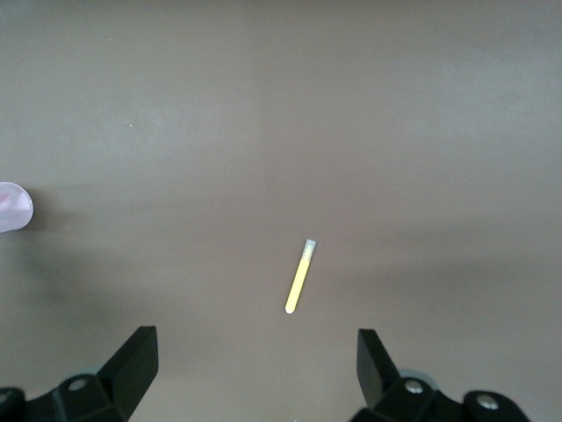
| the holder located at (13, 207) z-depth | 53 centimetres |
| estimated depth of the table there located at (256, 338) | 60 centimetres |
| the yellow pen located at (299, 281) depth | 58 centimetres |
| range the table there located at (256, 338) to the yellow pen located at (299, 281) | 13 centimetres |
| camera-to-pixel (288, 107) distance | 55 centimetres |
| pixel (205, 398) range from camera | 61 centimetres |
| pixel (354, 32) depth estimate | 53 centimetres |
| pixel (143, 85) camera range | 55 centimetres |
